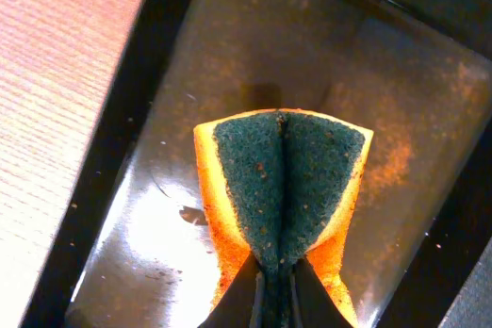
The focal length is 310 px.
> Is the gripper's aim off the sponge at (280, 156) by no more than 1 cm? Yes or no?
no
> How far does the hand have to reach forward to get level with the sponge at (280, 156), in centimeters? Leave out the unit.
0.8
